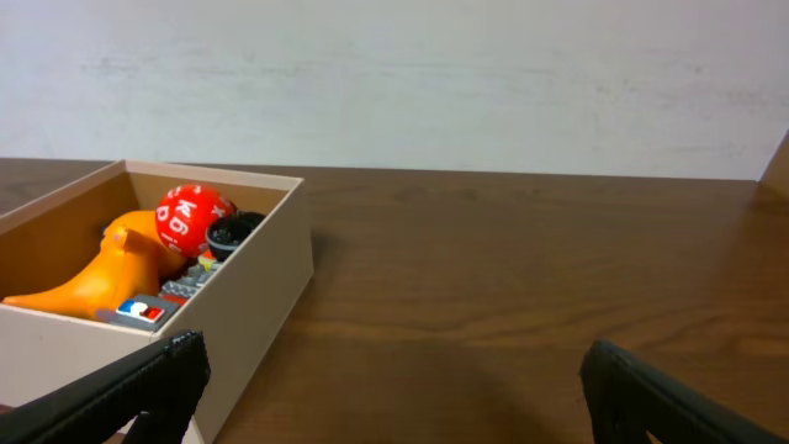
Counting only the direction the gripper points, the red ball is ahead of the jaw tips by 22.2 centimetres.
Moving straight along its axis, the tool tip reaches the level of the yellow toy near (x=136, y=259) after 18.4 centimetres.
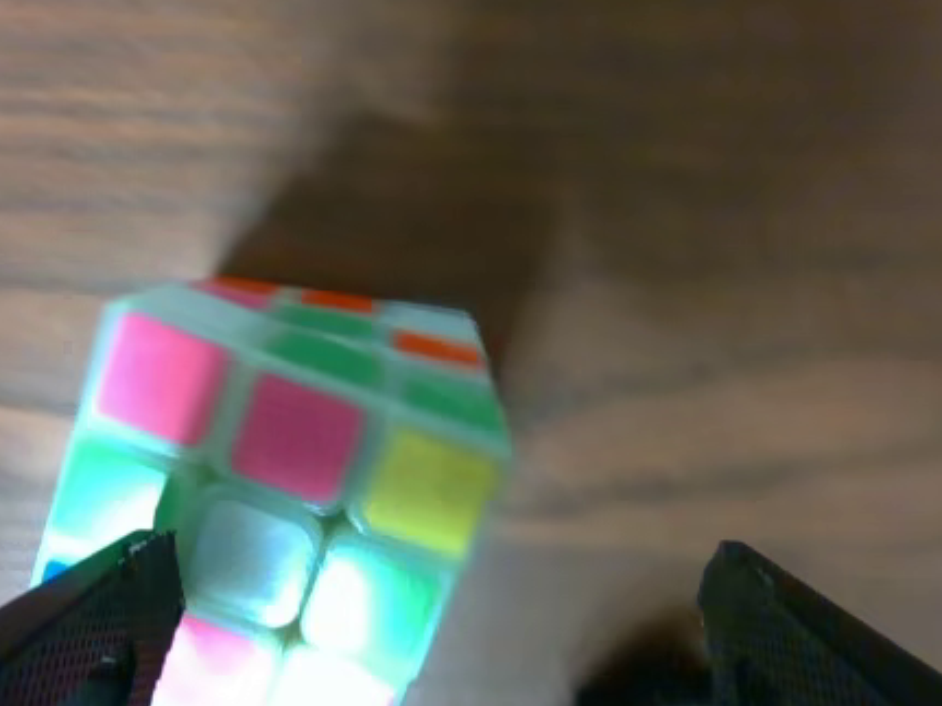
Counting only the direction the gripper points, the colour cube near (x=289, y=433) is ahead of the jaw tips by 1.1 centimetres.
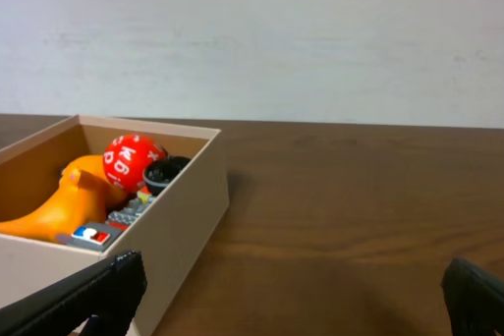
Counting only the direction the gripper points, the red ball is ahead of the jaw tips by 22.2 centimetres.
